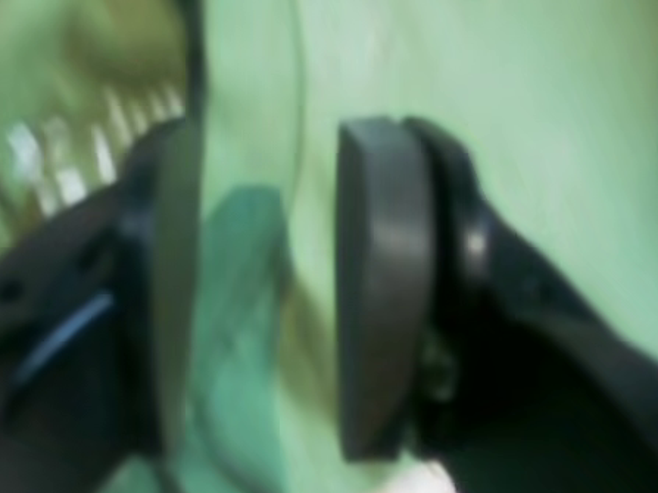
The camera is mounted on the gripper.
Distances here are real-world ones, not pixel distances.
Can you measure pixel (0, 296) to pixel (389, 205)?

around 4.4 cm

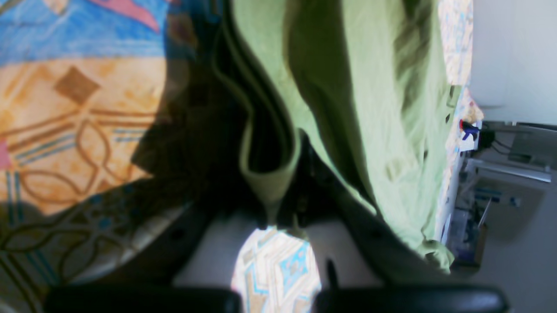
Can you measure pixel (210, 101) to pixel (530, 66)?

around 89.6 cm

